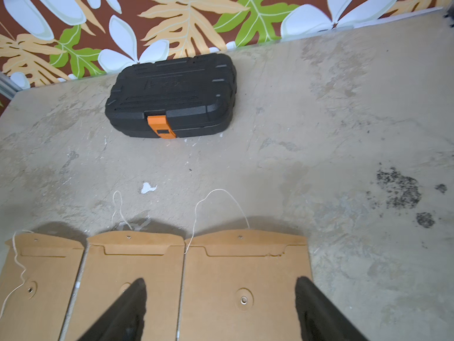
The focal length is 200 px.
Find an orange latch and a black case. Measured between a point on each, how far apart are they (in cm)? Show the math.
Orange latch: pixel (157, 121), depth ≈ 35.6 cm
Black case: pixel (186, 89), depth ≈ 35.3 cm
Gap across the image ≈ 7.6 cm
Depth gap = 35.6 - 35.3 = 0.3 cm
Distance = sqrt(gap across the image^2 + depth gap^2) = sqrt(7.6^2 + 0.3^2) = 7.6 cm
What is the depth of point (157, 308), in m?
0.275
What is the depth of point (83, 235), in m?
0.356
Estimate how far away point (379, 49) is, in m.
0.381
